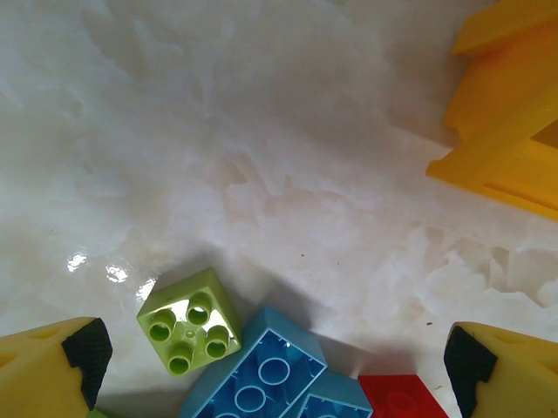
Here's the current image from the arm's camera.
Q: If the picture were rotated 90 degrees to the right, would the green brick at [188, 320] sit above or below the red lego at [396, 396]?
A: Above.
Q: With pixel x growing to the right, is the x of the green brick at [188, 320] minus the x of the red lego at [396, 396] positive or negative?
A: Negative.
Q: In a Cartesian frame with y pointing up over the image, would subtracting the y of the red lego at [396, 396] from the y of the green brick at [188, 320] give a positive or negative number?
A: Positive.
